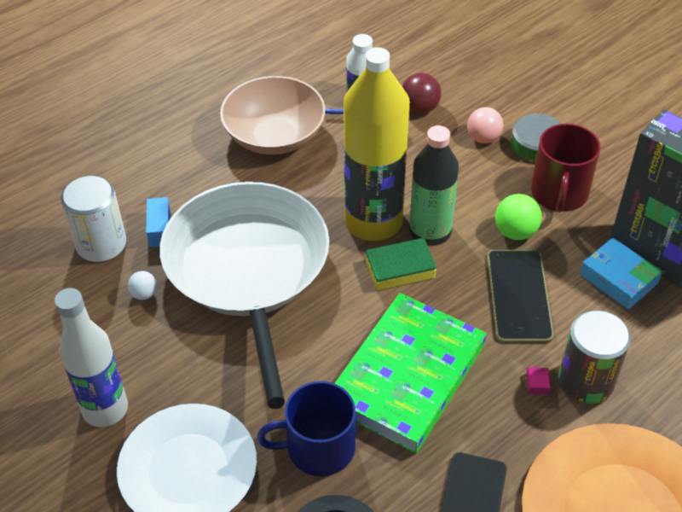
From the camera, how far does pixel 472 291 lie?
1.49 m

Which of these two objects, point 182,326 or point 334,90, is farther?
point 334,90

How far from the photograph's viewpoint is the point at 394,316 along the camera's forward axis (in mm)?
1423

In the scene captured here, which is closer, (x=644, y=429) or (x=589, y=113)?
(x=644, y=429)

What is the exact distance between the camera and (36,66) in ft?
5.94

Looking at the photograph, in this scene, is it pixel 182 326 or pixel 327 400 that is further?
pixel 182 326

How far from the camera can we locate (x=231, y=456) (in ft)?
4.29

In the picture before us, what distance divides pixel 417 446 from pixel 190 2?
1.01 meters

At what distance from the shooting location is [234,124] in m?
1.68

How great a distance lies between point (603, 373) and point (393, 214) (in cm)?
38.9

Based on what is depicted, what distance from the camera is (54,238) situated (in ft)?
5.10

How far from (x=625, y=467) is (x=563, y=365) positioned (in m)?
0.15

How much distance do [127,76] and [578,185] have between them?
78.6cm

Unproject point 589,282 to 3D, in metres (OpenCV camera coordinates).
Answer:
(0.355, 0.037, 1.494)

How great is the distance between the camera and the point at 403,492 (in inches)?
50.53

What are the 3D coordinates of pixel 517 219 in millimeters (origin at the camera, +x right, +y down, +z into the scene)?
(253, -52, 1498)

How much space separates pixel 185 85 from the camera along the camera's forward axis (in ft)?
5.83

